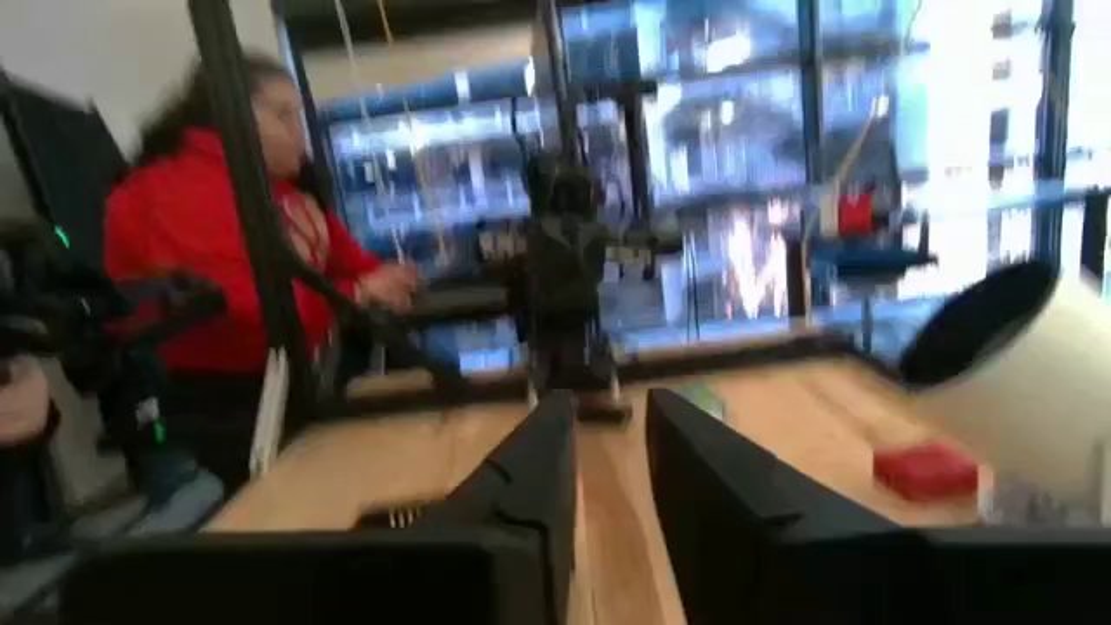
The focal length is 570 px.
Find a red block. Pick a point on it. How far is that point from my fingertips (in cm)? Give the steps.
Where the fingertips would meet: pixel (621, 408), depth ≈ 10.9 cm
Red block: pixel (927, 471), depth ≈ 41.5 cm
Ahead = object depth - fingertip depth = 41.5 - 10.9 = 30.6 cm
Right of the fingertips ≈ 25.8 cm
Down from the fingertips ≈ 10.0 cm
Total distance = √(ahead² + right² + down²) = √(30.6² + 25.8² + 10.0²) = 41.3 cm
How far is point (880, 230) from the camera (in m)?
2.315
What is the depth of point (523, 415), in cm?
64.1
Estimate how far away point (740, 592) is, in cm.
6.5
